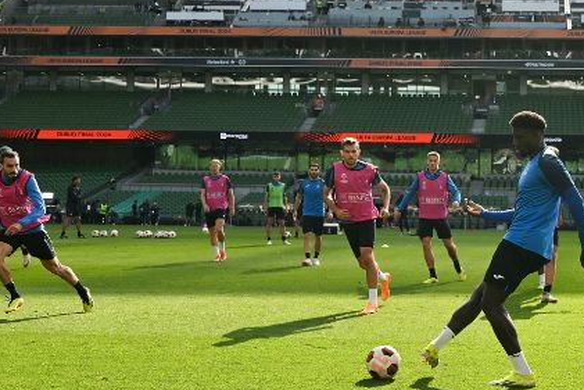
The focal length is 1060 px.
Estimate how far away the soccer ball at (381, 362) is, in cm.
874.2
